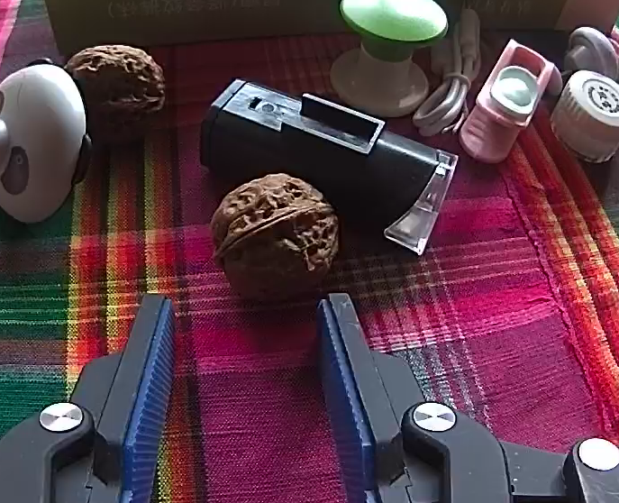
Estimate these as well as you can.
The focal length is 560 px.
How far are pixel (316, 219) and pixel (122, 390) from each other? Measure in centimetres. 6.0 centimetres
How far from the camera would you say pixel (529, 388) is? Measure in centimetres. 12.9 centimetres
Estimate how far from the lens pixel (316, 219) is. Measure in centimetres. 12.6 centimetres
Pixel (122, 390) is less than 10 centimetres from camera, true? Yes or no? yes
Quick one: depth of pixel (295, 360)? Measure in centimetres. 12.9 centimetres
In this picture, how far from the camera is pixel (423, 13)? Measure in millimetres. 157 millimetres
